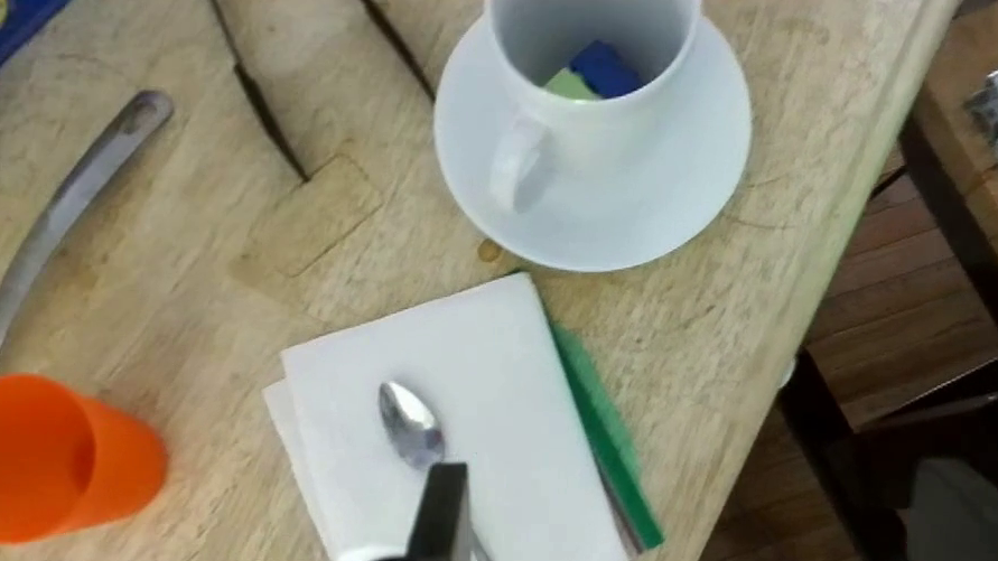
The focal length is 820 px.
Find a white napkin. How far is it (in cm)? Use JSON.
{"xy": [510, 344], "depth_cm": 44.8}
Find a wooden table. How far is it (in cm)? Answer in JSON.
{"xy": [185, 290], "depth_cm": 47.0}
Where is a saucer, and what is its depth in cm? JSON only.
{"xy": [692, 199], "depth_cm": 44.2}
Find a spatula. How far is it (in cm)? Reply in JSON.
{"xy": [27, 264], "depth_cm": 44.4}
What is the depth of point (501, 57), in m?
0.35
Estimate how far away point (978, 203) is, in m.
0.52
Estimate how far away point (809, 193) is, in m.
0.46
